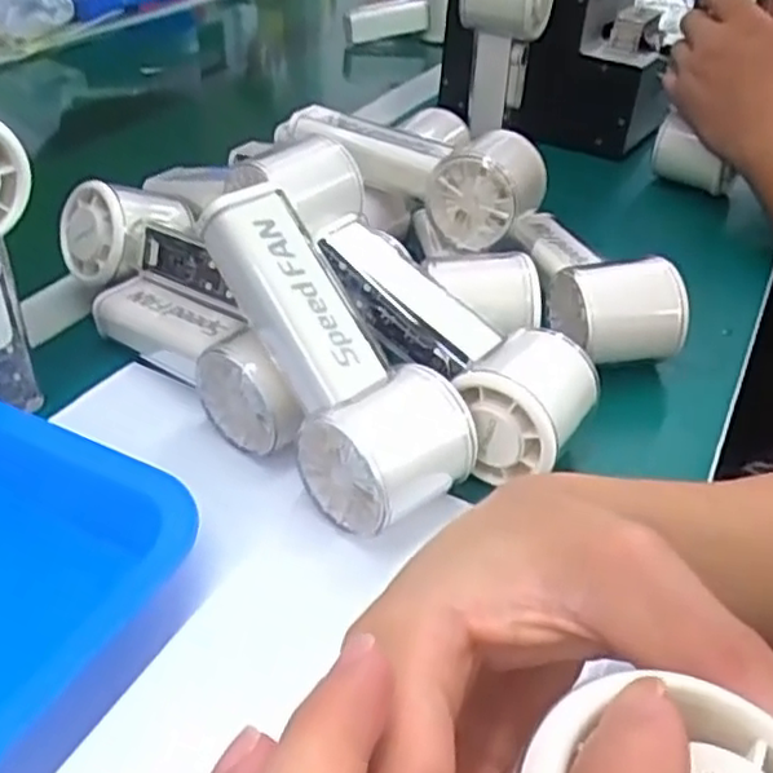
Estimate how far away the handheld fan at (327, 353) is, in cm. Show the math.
Edge pixels: (227, 198), (419, 505)
Actual span ≈ 15.6 cm
Apparent span = √((419 − 227)² + (505 − 198)²) = 362 px
Focal length ≈ 820 px
Depth = focal length × actual span / apparent span = 820 × 15.6 / 362 = 35.3 cm
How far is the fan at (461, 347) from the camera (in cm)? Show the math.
Edge pixels: (356, 221), (540, 472)
Actual span ≈ 14.7 cm
Apparent span = √((540 − 356)² + (472 − 221)²) = 311 px
Depth = focal length × actual span / apparent span = 820 × 14.7 / 311 = 38.8 cm
